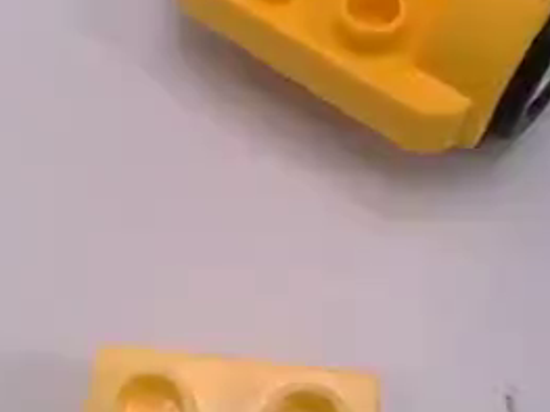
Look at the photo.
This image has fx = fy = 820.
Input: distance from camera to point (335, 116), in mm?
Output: 131mm
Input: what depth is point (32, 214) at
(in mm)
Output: 122mm
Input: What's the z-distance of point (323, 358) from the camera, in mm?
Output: 112mm
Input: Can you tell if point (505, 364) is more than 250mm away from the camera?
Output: no
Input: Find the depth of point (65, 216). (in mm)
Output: 122mm
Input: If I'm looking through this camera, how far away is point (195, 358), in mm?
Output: 91mm
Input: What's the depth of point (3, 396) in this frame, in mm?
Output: 108mm
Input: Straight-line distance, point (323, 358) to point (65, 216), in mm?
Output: 44mm
